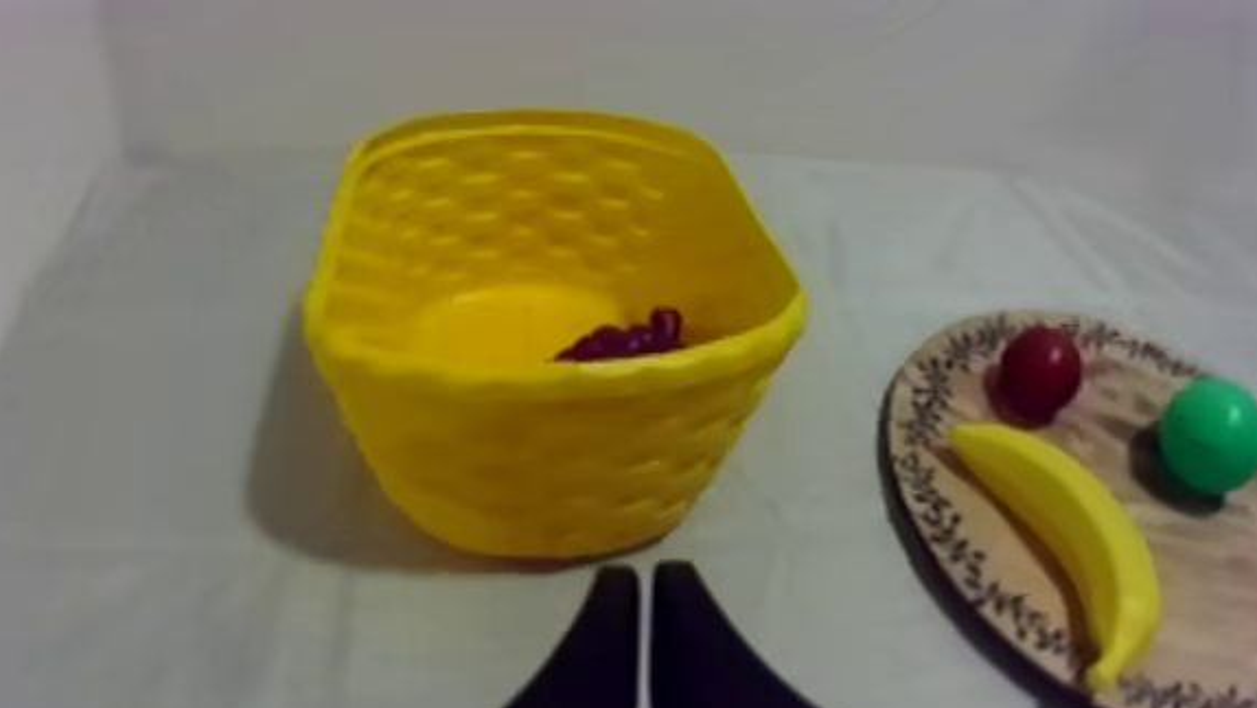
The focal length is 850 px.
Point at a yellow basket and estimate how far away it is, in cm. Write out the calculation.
Location: (544, 450)
Edges: (305, 335), (800, 335)
Size in pixels = 800 − 305 = 495 px
Physical size ≈ 17.6 cm
Depth = focal length × physical size / size in pixels = 850 × 17.6 / 495 = 30.2 cm
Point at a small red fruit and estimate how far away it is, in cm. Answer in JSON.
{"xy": [1039, 369], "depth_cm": 42.6}
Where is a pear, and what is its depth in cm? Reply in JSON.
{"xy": [1214, 432], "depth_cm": 37.5}
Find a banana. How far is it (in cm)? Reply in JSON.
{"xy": [1071, 538], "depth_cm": 35.3}
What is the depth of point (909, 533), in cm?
38.2
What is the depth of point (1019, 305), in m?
0.55
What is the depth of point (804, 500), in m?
0.39
